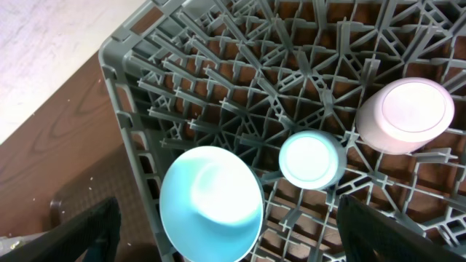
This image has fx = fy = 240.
Looking at the image, is the pinkish-white cup situated on the gripper's left or right?
Right.
If the end effector travels 8 cm straight along where it's pointed, does it stop short of the pinkish-white cup?
Yes.
